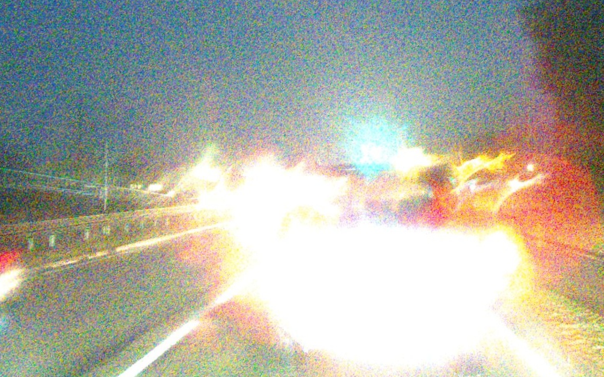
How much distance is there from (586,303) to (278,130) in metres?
6.35

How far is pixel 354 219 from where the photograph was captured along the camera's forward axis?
7.28 m

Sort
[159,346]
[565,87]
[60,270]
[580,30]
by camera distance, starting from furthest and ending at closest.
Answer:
[565,87]
[580,30]
[60,270]
[159,346]

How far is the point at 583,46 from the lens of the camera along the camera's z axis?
1321 inches

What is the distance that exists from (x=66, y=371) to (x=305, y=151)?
2758mm

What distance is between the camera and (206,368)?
27.6 ft

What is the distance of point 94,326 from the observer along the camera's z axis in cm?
1087

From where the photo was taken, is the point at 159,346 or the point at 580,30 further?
the point at 580,30

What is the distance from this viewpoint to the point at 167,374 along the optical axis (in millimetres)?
8234

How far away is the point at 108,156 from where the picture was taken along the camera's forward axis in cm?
2631

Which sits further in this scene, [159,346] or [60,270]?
[60,270]

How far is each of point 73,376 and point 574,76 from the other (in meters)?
29.8

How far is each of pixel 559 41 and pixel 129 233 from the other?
56.8 feet

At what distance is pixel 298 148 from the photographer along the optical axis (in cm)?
742

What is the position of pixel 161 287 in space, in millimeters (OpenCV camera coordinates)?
(-2093, 1419, 14773)

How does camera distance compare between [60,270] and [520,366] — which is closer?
[520,366]

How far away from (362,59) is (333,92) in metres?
0.32

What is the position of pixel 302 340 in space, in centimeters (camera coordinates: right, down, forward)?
(1, 107, 726)

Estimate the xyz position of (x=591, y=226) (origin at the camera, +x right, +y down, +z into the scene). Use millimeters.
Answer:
(9262, 1158, 30512)

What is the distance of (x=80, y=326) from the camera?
10.9 meters

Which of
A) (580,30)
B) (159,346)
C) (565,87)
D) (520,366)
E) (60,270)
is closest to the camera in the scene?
(520,366)

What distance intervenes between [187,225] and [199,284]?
57.3 feet

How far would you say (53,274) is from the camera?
1741 cm
